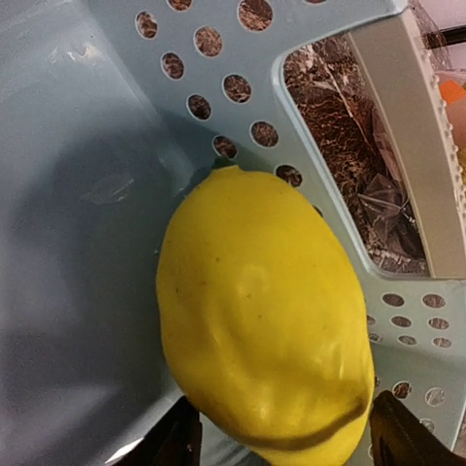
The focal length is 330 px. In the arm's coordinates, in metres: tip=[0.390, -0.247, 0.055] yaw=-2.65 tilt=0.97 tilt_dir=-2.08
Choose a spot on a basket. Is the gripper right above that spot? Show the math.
Basket: pixel (116, 75)
Where the gripper would land: (287, 411)
Gap right in the picture ≈ -0.040 m
Gap up in the picture ≈ 0.106 m
Picture right, in the arm's axes = (cos(yaw), sin(yaw)) = (cos(-2.65), sin(-2.65)) = (-0.882, -0.472)
Picture up, in the arm's axes = (-sin(yaw), cos(yaw)) = (0.472, -0.882)
Move = gap right · picture right + gap up · picture up = -0.040 · (-0.882, -0.472) + 0.106 · (0.472, -0.882) = (0.085, -0.075) m
Target = tip + move = (0.390, -0.247) + (0.085, -0.075) = (0.475, -0.322) m
Length of the move = √(0.085² + (-0.075)²) = 0.113 m
Lined up (within 0.02 m)? 0.113 ≥ 0.02, so no
